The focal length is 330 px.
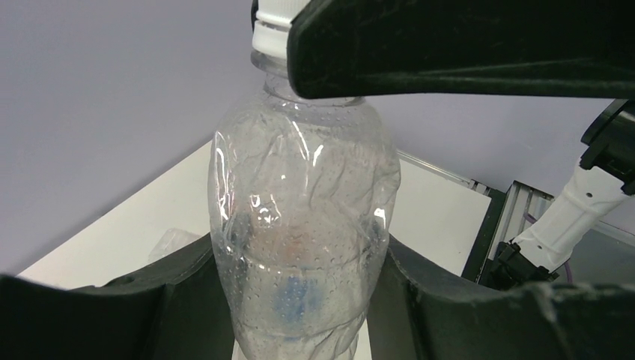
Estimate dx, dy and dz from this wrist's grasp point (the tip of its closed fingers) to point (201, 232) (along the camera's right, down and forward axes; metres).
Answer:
(-0.238, 0.086, 0.541)

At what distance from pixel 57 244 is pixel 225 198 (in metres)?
0.775

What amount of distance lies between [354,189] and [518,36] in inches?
1.80

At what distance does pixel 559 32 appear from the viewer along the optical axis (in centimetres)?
6.1

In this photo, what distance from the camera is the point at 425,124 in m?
0.848

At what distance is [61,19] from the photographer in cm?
50.1

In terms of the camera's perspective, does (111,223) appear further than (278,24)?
Yes

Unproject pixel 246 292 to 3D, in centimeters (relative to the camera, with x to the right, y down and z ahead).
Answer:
(-1.8, 2.8, 8.2)

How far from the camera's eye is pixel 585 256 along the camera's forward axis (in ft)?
2.187

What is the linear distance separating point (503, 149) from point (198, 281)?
2.758ft

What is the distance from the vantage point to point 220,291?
102 mm

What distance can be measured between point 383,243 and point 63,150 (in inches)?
27.35

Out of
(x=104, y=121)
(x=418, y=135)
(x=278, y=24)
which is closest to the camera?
(x=278, y=24)

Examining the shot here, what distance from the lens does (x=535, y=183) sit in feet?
2.539

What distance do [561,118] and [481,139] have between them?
162 mm

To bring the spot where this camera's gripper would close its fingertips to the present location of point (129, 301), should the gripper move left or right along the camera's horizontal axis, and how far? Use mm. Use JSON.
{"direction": "left", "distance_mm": 27}

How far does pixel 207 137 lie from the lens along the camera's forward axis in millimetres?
886

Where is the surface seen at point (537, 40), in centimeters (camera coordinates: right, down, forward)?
(4.2, -2.7, 6.1)

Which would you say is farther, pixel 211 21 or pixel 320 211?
pixel 211 21

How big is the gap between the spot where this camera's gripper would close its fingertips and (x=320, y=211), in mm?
73

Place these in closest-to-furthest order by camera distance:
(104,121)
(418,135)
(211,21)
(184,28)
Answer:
(104,121), (184,28), (211,21), (418,135)

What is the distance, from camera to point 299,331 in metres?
0.084

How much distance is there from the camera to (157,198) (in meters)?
0.749

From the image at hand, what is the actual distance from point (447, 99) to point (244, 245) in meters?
0.803

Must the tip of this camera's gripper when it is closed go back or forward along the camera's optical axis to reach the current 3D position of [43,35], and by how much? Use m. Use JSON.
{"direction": "forward", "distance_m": 0.341}

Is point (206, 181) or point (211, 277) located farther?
point (206, 181)

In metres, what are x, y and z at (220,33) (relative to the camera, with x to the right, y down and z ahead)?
(-0.227, -0.359, 0.769)
